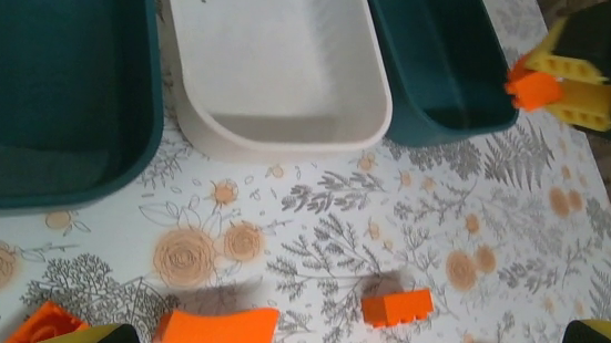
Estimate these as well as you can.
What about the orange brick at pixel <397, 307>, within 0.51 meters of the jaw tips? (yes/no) Yes.
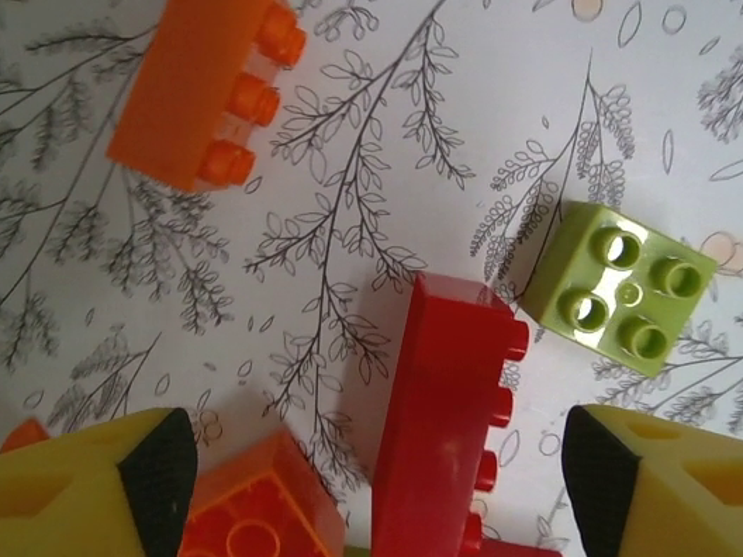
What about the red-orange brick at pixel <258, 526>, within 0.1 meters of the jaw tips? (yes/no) Yes.
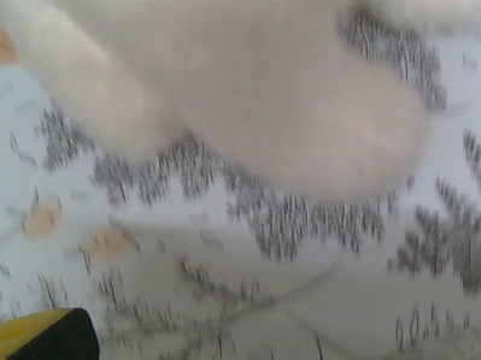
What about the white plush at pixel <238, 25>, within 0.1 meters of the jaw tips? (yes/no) Yes.
